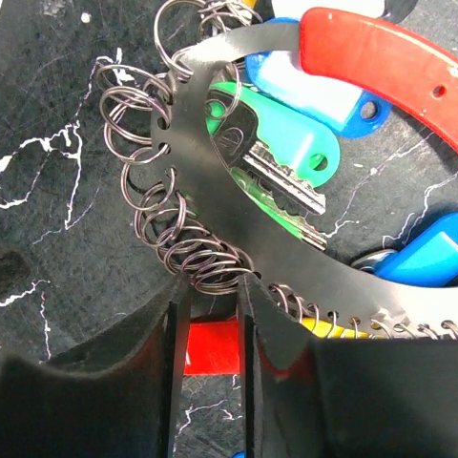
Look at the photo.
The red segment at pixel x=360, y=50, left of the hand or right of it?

Right for the red segment at pixel x=360, y=50.

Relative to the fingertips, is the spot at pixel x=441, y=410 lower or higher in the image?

In the image, the spot at pixel x=441, y=410 appears lower than the fingertips.

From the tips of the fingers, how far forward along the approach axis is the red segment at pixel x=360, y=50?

About 2.4 centimetres.

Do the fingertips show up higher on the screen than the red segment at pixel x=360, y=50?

No.

